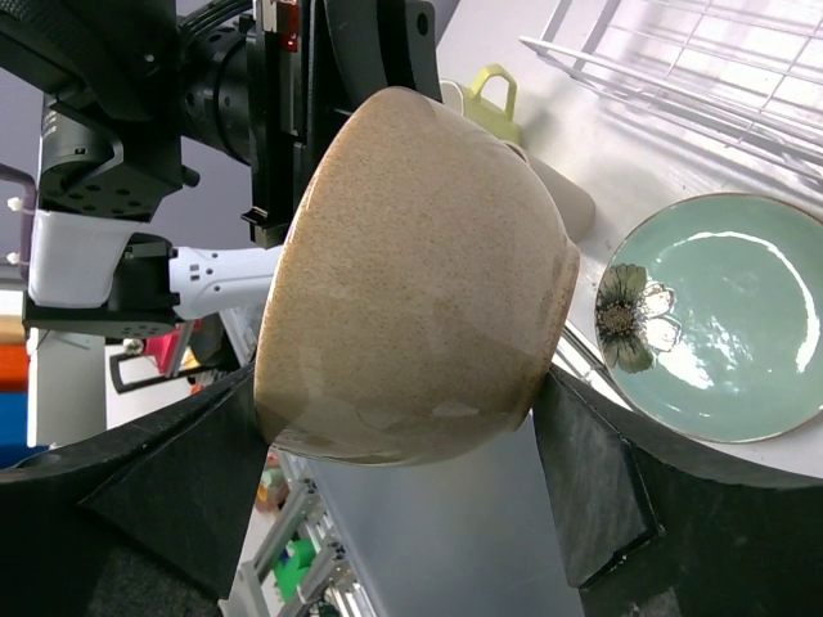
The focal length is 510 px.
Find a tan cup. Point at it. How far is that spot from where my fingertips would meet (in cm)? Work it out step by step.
Where the fingertips would meet: at (403, 368), depth ≈ 14.9 cm
Tan cup: at (418, 302), depth ≈ 10.9 cm
Ahead = object depth - fingertip depth = 10.9 - 14.9 = -4.0 cm
Right of the fingertips ≈ 0.5 cm
Down from the fingertips ≈ -1.9 cm
Distance = √(ahead² + right² + down²) = √((-4.0)² + 0.5² + (-1.9)²) = 4.5 cm
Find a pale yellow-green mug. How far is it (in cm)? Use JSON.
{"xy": [502, 122], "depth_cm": 54.0}
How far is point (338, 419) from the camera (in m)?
0.114
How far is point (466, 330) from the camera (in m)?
0.113
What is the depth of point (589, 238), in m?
0.510
